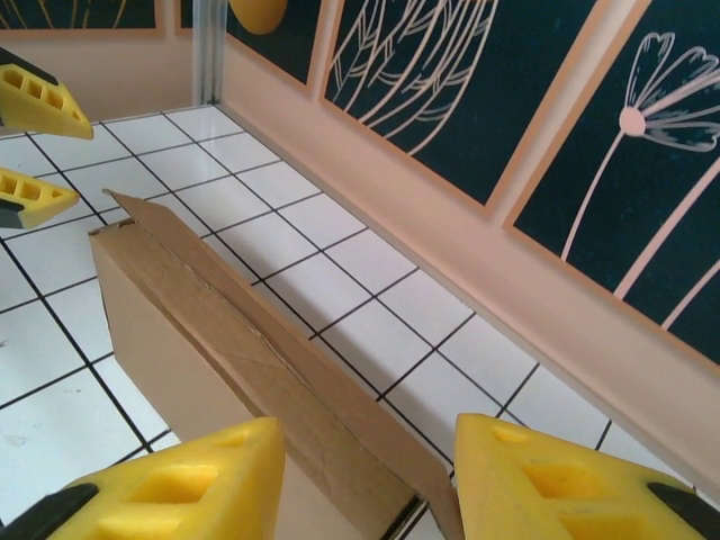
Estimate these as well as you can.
<question>The point at (x=266, y=518) or the point at (x=349, y=258): which one is farther away from the camera?</question>
<answer>The point at (x=349, y=258)</answer>
<question>does the camera sit more than 100 centimetres from the point at (x=277, y=244)
True or false?</question>
<answer>False</answer>
<question>what depth is the point at (x=689, y=228) at
Measure in centimetres.</question>
<answer>43.1 centimetres</answer>
<question>How far is the point at (x=60, y=262) from me, looking through this camera? Measure in centimetres.</question>
<answer>48.0 centimetres</answer>
<question>Can you tell how far the point at (x=494, y=430) is from the camera? Measure in centimetres.</question>
<answer>8.0 centimetres</answer>
